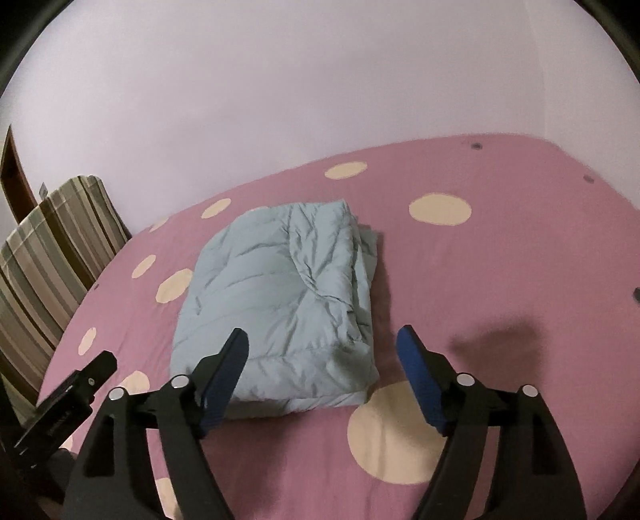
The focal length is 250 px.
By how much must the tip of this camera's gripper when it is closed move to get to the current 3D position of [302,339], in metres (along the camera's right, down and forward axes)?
(-0.016, 0.019, 0.063)

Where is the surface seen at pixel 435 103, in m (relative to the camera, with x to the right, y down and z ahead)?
(0.294, -0.427, 0.477)

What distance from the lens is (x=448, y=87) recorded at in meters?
0.437

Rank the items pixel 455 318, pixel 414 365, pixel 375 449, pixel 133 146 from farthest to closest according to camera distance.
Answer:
pixel 133 146
pixel 455 318
pixel 375 449
pixel 414 365

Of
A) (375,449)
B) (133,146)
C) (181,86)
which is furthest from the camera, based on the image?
(133,146)

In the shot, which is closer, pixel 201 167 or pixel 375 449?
pixel 375 449

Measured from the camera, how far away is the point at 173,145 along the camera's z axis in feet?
2.038

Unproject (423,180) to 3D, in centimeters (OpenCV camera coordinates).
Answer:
(20.9, -18.1, 44.6)

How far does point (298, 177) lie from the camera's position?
25.06 inches

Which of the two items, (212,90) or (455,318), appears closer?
(455,318)

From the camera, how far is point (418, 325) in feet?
0.763

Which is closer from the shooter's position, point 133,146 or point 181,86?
point 181,86

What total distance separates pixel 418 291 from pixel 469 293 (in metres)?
0.062

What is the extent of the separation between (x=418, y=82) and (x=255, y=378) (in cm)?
68.5

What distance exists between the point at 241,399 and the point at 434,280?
239 millimetres

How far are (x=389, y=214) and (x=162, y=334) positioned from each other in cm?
43.6

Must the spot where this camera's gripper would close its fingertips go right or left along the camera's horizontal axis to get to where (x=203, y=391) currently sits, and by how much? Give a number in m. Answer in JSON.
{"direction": "left", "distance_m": 0.040}

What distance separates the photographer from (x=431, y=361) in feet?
0.272

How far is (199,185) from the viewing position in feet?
2.369

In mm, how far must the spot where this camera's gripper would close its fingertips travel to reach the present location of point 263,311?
112

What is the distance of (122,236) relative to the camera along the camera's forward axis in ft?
2.884

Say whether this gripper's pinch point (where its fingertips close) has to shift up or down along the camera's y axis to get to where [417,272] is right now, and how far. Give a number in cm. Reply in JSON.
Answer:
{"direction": "up", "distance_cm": 3.3}

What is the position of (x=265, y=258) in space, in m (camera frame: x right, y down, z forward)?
(-0.064, -0.013, 0.283)

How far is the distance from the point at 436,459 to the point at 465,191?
42.4 cm

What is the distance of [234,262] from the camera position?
0.293 m

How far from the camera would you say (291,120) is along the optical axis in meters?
0.565

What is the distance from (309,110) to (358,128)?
0.449 ft
